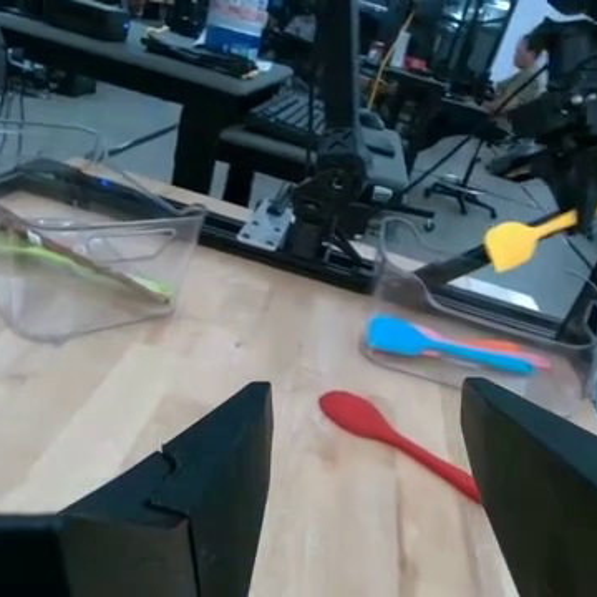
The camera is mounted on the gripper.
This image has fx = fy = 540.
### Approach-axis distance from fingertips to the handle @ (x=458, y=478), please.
About 24.3 centimetres

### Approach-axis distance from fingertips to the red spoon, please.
About 30.0 centimetres

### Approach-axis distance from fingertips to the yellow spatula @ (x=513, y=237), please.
About 36.8 centimetres

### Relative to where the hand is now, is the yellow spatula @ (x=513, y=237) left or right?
Right

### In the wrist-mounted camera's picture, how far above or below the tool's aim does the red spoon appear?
18.2 centimetres down

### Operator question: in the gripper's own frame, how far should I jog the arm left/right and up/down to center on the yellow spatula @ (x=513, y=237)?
16.5 centimetres right, then 5.1 centimetres down

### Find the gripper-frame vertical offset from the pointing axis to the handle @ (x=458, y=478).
20.9 centimetres down

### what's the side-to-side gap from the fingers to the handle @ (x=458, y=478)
10.0 centimetres right

